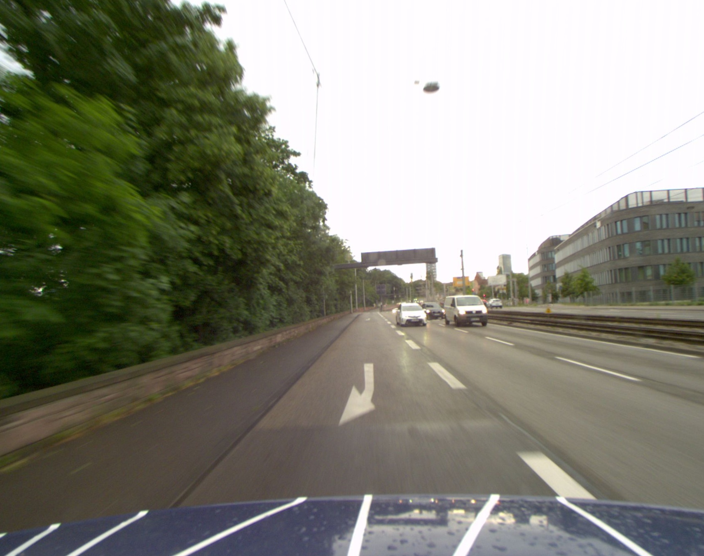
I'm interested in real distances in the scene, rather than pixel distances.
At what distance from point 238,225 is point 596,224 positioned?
227 feet

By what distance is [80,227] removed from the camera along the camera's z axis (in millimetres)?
6220

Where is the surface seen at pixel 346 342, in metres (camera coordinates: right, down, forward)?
(-0.23, 2.94, 16.82)

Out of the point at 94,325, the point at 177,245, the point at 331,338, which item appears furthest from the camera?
the point at 331,338

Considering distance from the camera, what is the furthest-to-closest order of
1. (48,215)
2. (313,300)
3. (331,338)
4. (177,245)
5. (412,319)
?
(313,300) > (412,319) > (331,338) > (177,245) > (48,215)

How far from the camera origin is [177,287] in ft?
32.9

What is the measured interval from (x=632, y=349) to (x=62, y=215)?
545 inches

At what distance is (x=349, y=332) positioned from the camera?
22677 millimetres

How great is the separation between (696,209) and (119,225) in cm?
7135

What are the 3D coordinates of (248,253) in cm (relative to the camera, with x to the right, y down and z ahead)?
(-304, -68, 1131)

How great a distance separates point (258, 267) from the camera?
11.7 metres

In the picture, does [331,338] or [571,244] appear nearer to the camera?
[331,338]

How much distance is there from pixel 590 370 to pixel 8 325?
10.5 m

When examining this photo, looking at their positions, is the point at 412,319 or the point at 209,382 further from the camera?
the point at 412,319

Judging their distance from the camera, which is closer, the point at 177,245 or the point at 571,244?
the point at 177,245

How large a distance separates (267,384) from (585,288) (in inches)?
2178

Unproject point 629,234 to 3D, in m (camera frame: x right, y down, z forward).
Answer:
(41.51, -6.37, 54.86)

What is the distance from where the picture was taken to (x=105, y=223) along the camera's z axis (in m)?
6.78

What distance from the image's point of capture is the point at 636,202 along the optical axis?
2253 inches

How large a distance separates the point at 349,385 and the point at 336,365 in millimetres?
2561

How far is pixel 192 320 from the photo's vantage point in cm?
1113

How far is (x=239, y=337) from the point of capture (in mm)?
14011

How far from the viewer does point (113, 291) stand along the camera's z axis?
6.59m
